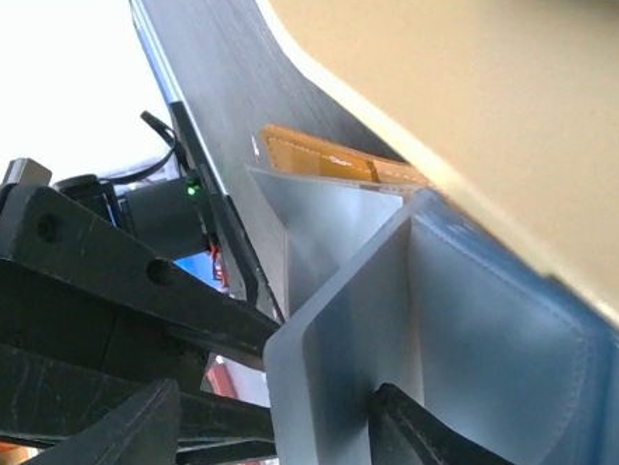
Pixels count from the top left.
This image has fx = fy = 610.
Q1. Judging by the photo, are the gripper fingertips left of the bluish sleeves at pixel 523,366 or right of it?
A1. Left

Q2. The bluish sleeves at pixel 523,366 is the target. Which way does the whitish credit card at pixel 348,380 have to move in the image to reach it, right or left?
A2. Right

